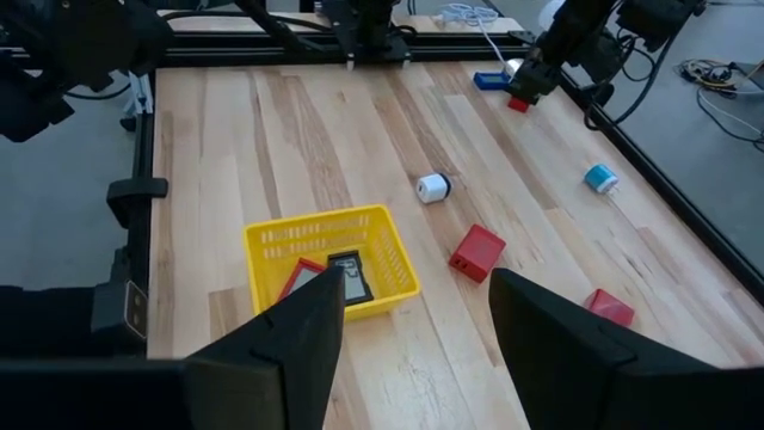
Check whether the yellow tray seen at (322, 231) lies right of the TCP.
nope

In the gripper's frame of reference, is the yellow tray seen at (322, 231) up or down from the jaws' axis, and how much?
4.1in down

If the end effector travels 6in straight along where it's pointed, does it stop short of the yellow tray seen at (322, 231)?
yep

